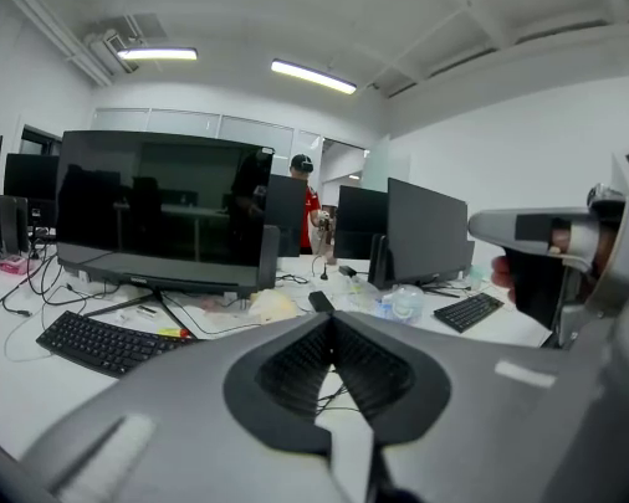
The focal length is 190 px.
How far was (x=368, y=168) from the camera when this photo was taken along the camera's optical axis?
2963 mm

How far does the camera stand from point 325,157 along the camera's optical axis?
312.4 cm

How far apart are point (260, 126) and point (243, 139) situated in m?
0.35

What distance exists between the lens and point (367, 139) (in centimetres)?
298.0

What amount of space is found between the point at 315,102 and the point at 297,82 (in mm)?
457

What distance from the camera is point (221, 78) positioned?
1997 millimetres

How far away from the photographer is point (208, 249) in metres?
0.41

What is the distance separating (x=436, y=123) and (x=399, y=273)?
2.69m

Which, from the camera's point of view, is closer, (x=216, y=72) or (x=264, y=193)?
(x=264, y=193)

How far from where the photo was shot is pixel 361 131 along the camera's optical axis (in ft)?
9.52

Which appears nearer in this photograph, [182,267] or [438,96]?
[182,267]

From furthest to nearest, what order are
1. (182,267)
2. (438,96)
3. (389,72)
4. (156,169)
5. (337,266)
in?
1. (389,72)
2. (438,96)
3. (337,266)
4. (182,267)
5. (156,169)

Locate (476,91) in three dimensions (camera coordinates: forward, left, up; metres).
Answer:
(1.297, -1.998, 1.895)

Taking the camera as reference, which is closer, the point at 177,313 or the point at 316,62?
the point at 177,313

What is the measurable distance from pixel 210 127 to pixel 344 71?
2460 mm

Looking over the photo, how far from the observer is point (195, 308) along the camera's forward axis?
48.9 cm

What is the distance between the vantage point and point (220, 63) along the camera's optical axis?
74.56 inches

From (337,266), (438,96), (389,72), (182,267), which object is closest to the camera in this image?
(182,267)

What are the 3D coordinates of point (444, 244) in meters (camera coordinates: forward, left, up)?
(0.720, -0.568, 0.018)

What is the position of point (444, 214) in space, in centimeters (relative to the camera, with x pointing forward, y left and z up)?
(70.0, -56.6, 14.9)

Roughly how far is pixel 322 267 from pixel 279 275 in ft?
0.92

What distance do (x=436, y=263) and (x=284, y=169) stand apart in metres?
2.59

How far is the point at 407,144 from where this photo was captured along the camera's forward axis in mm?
2506
